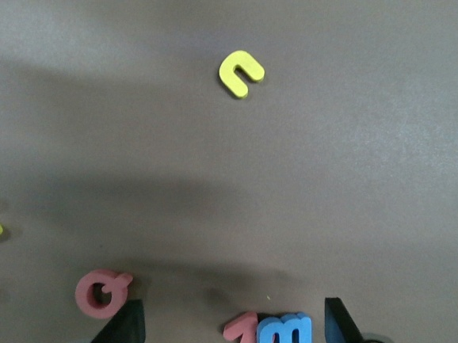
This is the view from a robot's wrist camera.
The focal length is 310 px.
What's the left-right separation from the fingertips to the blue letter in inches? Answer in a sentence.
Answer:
For the fingers to line up with the blue letter, the hand should shift 1.6 in to the right.
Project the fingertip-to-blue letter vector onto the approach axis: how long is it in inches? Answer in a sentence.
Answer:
The gripper's remaining advance to be level with the blue letter is 1.4 in.
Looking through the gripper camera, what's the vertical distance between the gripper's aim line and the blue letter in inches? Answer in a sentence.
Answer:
The up/down move of the end effector in its own frame that lines it up with the blue letter is 1.2 in down.
